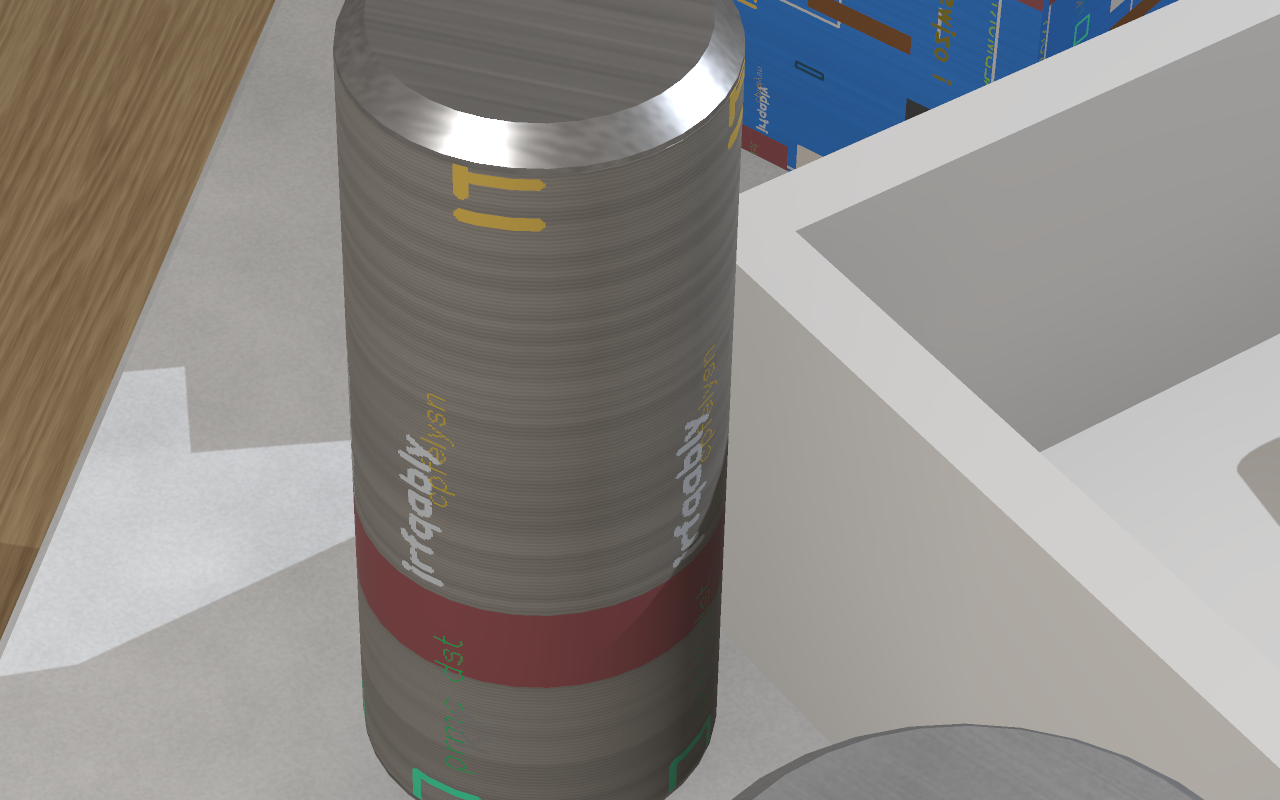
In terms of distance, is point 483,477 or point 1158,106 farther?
point 1158,106

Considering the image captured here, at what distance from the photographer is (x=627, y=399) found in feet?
1.698

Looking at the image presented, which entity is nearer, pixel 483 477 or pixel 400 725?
pixel 483 477

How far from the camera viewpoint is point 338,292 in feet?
2.186

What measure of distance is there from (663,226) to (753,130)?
7.57 inches

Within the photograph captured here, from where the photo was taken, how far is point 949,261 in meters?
0.591

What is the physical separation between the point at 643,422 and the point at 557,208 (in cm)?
4.2

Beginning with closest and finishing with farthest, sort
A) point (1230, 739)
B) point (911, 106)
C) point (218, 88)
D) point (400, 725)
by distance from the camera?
point (1230, 739), point (400, 725), point (911, 106), point (218, 88)

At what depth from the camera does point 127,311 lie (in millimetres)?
1756

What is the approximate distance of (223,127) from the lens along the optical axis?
2.297 ft

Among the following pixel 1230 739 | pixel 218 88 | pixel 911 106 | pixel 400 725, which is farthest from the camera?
pixel 218 88

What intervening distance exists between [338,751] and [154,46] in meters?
1.339

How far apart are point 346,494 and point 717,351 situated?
119mm

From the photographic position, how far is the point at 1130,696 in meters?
0.514

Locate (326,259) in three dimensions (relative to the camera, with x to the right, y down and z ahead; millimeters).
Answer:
(-54, -24, 673)

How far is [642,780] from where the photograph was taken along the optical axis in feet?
1.875

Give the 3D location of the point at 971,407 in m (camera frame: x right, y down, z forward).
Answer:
(0.045, 0.001, 0.538)

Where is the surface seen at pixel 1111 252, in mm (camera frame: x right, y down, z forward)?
(74, -23, 615)

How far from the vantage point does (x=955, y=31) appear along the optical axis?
64.5 cm

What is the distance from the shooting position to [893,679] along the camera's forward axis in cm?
56.8

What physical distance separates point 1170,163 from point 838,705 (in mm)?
101

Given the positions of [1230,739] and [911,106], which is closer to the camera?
[1230,739]
